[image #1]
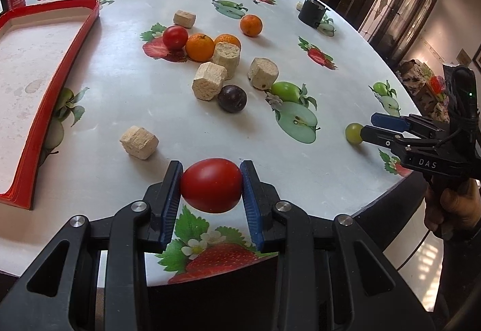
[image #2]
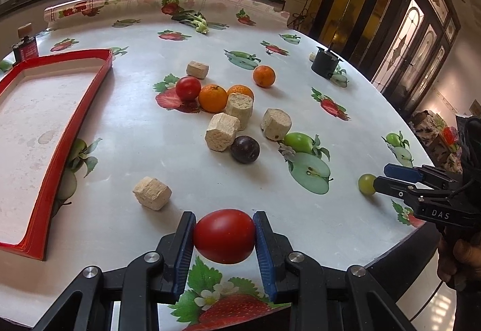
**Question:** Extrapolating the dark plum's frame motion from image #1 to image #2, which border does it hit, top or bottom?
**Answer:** bottom

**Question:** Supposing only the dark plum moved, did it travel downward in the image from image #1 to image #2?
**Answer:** yes

